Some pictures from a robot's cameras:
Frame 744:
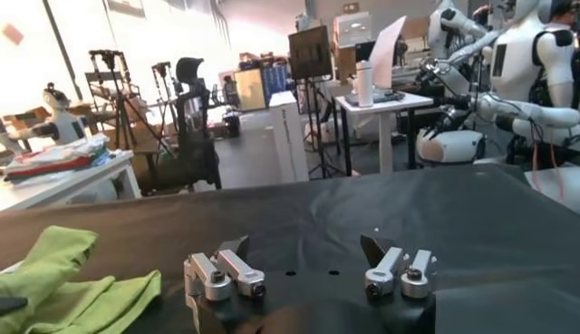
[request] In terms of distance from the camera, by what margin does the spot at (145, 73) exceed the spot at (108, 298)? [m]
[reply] 5.73 m
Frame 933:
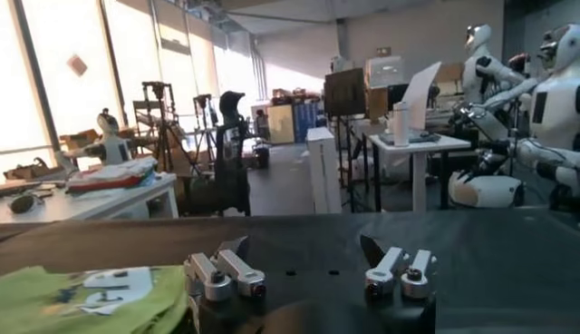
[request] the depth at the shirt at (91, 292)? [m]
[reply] 0.36 m
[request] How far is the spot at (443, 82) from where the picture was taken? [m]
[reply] 6.22 m
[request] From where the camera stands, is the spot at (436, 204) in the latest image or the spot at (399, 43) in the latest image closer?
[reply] The spot at (436, 204) in the latest image
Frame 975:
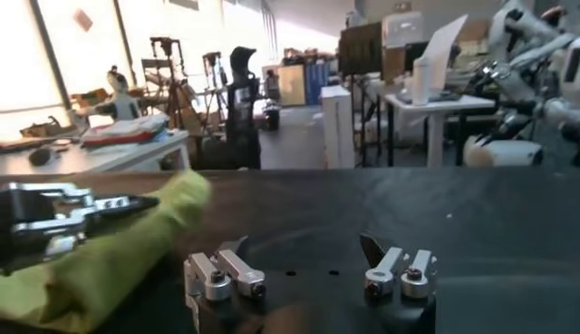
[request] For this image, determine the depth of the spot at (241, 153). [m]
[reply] 2.08 m
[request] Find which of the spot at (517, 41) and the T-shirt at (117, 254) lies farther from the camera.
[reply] The spot at (517, 41)
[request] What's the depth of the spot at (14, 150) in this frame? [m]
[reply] 1.27 m
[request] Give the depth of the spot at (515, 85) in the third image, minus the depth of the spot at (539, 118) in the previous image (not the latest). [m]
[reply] 0.69 m
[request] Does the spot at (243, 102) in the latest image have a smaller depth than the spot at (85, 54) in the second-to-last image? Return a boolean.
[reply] True
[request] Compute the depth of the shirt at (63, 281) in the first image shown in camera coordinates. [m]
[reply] 0.32 m
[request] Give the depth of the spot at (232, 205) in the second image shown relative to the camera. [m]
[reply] 2.10 m
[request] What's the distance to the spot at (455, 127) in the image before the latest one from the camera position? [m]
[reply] 2.41 m
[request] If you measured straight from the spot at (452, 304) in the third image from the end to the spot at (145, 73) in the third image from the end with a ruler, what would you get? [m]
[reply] 6.95 m
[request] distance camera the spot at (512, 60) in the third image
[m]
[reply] 2.18 m
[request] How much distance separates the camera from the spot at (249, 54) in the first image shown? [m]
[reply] 7.42 m
